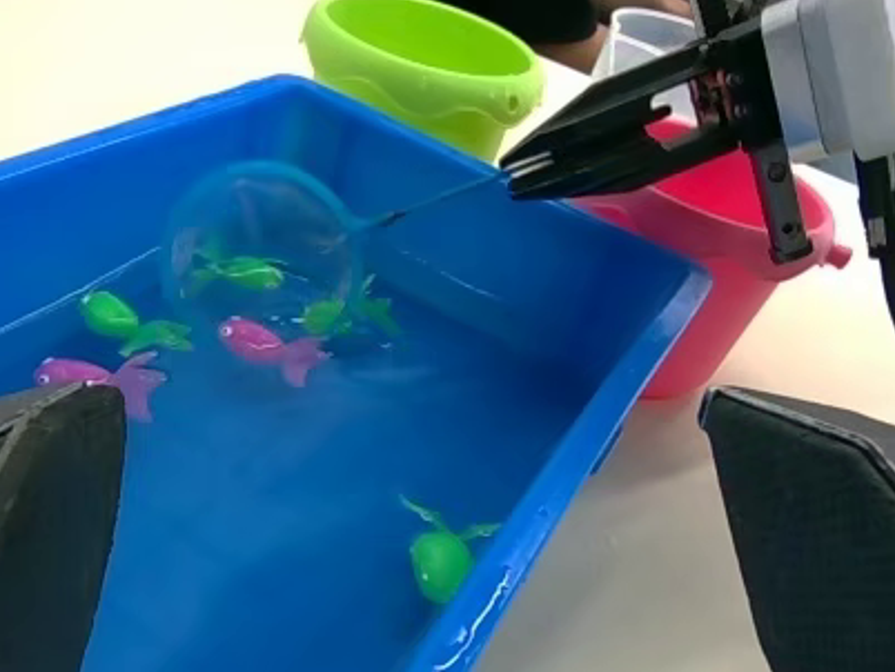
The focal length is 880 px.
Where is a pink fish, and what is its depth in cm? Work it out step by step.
Pixel: (248, 337)
Endpoints: (228, 320), (312, 366)
Size in the image = √((312 − 228)² + (366 − 320)²) = 96 px
Physical size ≈ 3.5 cm
Distance = focal length × physical size / size in the image = 880 × 3.5 / 96 = 32.1 cm
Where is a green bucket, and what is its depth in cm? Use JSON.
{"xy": [441, 45], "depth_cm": 46.0}
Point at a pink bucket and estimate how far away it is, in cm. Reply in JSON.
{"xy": [704, 223], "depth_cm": 30.6}
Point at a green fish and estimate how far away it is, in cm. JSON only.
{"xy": [441, 557], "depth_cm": 25.6}
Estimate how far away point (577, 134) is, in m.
0.293
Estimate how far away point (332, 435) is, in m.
0.301
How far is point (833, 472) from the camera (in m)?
0.075
